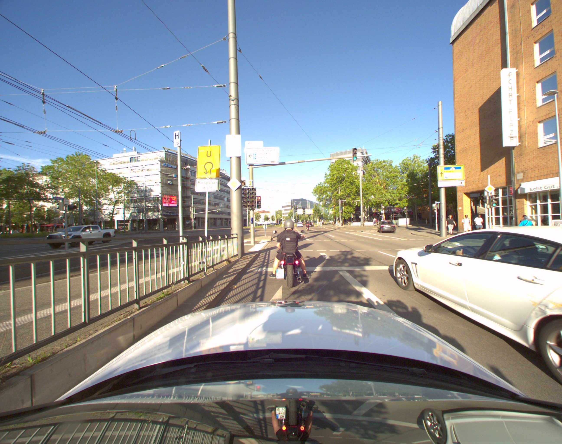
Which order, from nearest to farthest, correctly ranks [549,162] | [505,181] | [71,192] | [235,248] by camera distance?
[235,248] < [549,162] < [505,181] < [71,192]

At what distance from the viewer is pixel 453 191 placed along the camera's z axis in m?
32.3

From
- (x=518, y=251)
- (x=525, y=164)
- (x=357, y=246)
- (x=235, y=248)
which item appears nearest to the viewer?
(x=518, y=251)

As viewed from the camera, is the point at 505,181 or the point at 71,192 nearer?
the point at 505,181

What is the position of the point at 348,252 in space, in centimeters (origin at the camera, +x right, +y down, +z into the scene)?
(311, 152, 1031)

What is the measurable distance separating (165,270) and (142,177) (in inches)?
3029

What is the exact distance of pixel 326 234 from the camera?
2367 cm

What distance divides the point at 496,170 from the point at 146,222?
78.8m

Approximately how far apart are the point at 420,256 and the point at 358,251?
648cm

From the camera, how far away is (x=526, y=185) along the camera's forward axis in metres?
15.0

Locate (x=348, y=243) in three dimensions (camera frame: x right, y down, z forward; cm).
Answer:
(439, 155, 1449)

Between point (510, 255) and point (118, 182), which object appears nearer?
point (510, 255)

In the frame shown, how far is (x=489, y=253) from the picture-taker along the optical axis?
2.74 m

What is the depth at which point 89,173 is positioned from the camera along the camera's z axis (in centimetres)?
5215

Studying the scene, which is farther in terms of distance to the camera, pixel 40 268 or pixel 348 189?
pixel 348 189

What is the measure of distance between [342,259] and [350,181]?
54440mm

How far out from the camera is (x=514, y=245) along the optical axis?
274cm

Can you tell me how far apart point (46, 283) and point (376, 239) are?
18.3 metres

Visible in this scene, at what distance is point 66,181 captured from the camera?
50595 mm

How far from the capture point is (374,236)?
19.6 meters

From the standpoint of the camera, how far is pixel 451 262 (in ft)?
10.8

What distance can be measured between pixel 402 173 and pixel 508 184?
5242 cm

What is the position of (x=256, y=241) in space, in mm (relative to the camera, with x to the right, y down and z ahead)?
(-2209, 1600, 16423)
